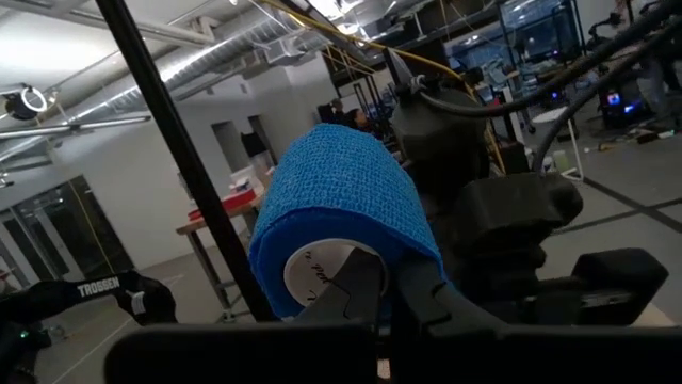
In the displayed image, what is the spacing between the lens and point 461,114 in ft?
0.755

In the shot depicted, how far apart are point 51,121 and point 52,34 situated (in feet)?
6.081

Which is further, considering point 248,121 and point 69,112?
point 248,121

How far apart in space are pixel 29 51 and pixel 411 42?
4.789 m

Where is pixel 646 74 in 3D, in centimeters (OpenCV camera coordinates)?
(344.6, -136.5, 388.9)

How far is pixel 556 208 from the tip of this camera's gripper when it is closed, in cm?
14.4

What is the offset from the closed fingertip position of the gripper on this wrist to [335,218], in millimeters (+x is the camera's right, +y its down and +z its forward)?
(-13, -12, -17)

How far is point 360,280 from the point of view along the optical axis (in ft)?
0.247

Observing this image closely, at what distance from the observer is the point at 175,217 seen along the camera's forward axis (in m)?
5.386

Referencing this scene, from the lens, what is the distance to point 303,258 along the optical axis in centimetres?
9.8

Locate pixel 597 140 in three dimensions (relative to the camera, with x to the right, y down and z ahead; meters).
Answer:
(2.992, -0.634, 4.032)

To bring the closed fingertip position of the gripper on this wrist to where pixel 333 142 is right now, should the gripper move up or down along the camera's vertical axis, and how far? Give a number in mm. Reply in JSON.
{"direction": "up", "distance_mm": 37}

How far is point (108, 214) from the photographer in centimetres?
526.6

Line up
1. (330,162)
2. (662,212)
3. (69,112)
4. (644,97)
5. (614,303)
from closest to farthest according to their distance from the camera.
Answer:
(330,162), (614,303), (662,212), (644,97), (69,112)

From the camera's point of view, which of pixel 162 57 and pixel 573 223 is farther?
pixel 162 57

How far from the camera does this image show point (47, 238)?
5131 mm

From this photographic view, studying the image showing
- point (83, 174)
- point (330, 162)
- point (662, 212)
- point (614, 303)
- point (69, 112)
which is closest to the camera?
point (330, 162)

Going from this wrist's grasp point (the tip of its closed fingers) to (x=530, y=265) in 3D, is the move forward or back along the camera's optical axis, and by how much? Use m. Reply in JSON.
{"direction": "forward", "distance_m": 0.113}

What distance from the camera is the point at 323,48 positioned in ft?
18.620

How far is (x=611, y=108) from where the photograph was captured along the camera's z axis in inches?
162.18

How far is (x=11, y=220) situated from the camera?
4.956 metres

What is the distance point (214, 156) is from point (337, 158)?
234.89 inches

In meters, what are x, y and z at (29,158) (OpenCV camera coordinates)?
(-4.640, -0.524, 5.027)

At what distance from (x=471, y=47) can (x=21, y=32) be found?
520.4 centimetres

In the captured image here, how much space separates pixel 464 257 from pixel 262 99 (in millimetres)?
6020

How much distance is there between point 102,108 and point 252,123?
6.935 feet

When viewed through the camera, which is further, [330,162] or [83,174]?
[83,174]
